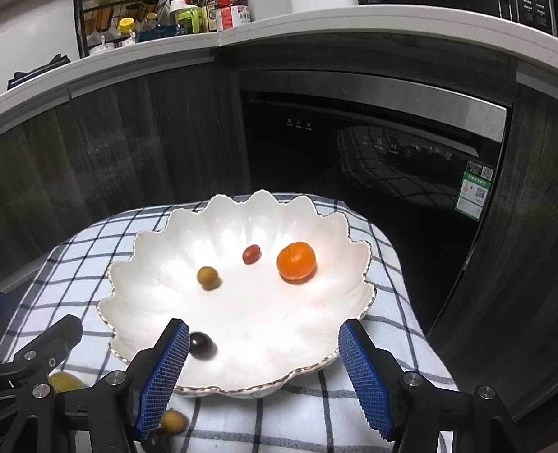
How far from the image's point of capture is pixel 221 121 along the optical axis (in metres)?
0.702

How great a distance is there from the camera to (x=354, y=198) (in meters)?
0.538

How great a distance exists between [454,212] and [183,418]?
1.470ft

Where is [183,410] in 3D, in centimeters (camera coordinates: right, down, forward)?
(-8.6, 16.8, 20.2)

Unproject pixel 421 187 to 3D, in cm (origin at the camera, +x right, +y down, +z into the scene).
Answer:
(23.3, -6.7, 41.0)

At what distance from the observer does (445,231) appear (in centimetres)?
40.1

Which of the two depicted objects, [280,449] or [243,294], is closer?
[280,449]

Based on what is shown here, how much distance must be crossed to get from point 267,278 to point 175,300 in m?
0.116

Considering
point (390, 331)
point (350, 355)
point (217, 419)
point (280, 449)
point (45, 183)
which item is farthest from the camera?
point (45, 183)

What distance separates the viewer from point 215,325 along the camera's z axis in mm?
280

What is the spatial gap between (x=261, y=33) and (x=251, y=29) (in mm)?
33

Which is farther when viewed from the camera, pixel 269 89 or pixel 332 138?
pixel 269 89

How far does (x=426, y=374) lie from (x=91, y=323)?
1.290 ft

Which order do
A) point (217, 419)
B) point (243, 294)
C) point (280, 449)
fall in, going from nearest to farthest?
point (280, 449), point (217, 419), point (243, 294)

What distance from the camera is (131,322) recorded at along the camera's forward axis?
0.250m

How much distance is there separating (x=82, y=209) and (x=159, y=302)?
0.412 metres

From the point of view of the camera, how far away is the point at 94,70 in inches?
16.12

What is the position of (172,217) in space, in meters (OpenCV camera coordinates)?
(-0.146, -0.013, 0.361)

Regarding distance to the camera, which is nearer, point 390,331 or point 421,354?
point 421,354

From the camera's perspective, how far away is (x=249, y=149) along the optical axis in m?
0.732

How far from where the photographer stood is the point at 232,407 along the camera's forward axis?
0.676 feet

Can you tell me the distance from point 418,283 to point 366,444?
0.386m

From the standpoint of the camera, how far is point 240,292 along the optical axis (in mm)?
320
